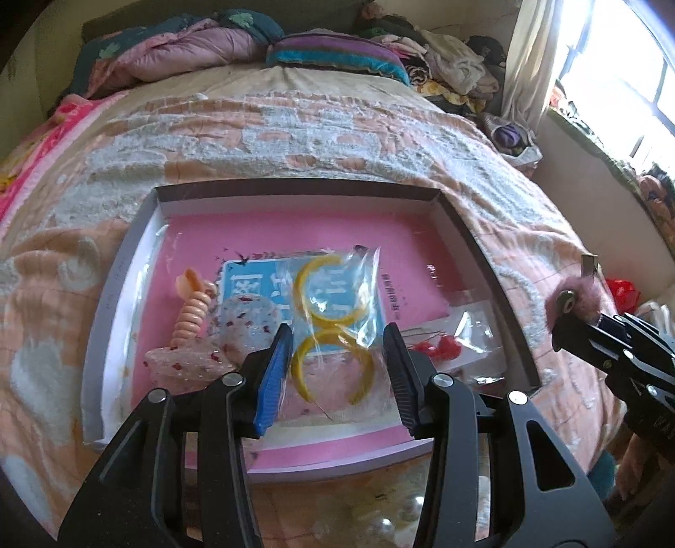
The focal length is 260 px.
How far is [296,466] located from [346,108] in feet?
1.963

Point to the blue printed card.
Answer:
[236,283]

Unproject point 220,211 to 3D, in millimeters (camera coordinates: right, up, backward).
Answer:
(-111, 55, -228)

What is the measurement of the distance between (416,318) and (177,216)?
0.780 ft

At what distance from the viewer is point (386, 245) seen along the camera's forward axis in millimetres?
241

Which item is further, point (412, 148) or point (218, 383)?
point (412, 148)

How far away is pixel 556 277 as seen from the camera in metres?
0.271

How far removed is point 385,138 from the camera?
416 millimetres

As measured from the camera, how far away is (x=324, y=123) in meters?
0.416

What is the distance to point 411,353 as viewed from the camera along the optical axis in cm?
9.2

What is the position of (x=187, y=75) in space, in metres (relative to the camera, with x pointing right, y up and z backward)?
(-0.593, 0.769, -0.690)

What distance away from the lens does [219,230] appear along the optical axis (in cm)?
22.0

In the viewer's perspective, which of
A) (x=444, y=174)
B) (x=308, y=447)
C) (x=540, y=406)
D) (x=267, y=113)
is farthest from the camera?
(x=267, y=113)

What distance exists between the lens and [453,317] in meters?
0.181

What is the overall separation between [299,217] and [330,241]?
0.041 m

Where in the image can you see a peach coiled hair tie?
(192, 316)

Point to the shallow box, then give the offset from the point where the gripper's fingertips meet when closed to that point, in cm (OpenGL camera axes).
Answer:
[127,261], offset (-16.3, 4.0, -2.4)

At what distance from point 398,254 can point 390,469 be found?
0.182 m

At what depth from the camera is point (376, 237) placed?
245 millimetres

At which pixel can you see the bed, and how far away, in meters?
(295, 139), 0.352 meters

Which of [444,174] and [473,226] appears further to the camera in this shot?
[444,174]
